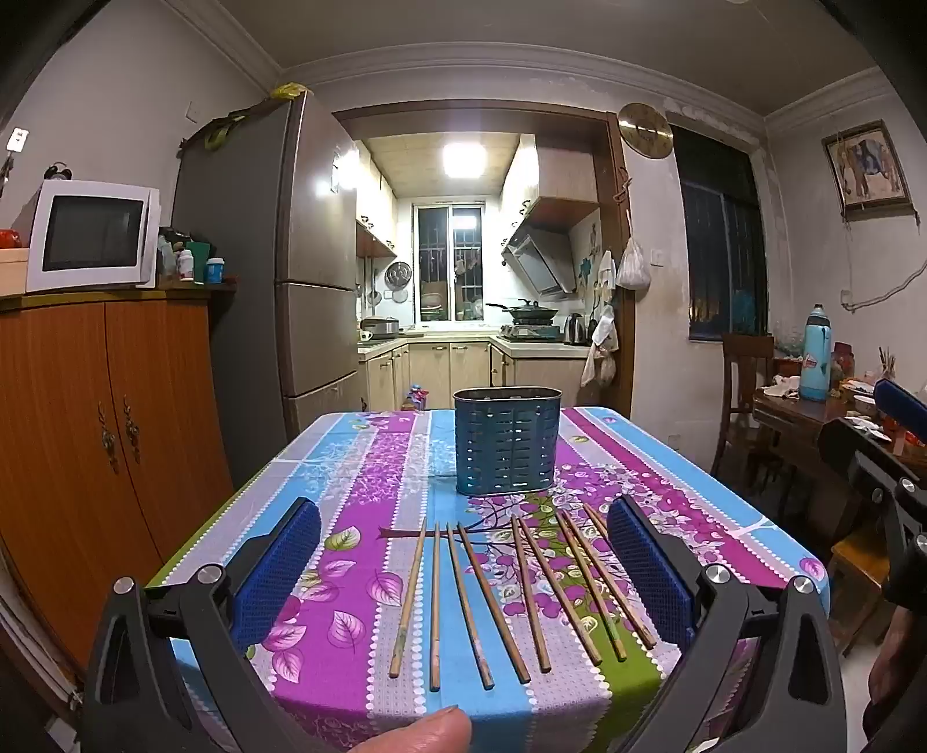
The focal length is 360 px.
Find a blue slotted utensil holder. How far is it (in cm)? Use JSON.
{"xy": [507, 443], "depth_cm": 47.1}
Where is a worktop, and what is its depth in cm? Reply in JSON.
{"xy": [719, 494], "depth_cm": 42.4}
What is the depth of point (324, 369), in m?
1.17
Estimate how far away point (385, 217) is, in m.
2.96
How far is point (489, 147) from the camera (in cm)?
229.2
